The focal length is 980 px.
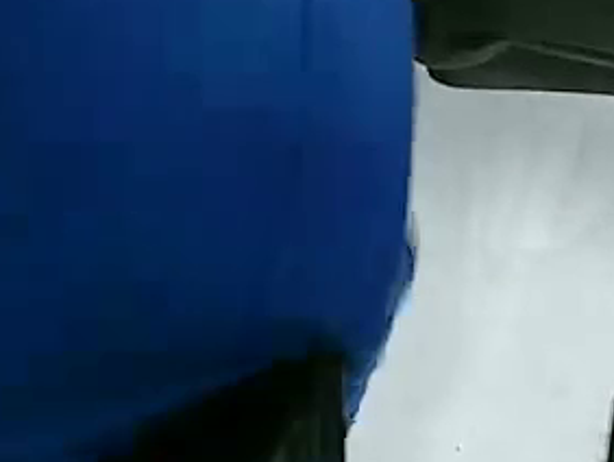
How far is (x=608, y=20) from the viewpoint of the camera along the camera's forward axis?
167mm

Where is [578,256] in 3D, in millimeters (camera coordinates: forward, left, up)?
(249, -70, -6)

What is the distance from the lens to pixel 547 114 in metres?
0.242

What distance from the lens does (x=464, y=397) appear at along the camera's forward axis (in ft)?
0.843

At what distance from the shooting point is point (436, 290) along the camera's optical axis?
251 millimetres

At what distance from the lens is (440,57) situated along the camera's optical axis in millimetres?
181

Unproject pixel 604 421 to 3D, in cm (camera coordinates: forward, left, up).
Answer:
(25.8, -8.0, -5.1)

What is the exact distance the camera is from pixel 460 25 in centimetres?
17.6

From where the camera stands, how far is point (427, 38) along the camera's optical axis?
0.180 meters

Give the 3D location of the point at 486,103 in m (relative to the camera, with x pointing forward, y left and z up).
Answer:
(0.242, -0.045, 0.032)

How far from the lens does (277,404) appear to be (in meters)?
0.126

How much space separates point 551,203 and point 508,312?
0.031m

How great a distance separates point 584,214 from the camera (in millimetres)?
247
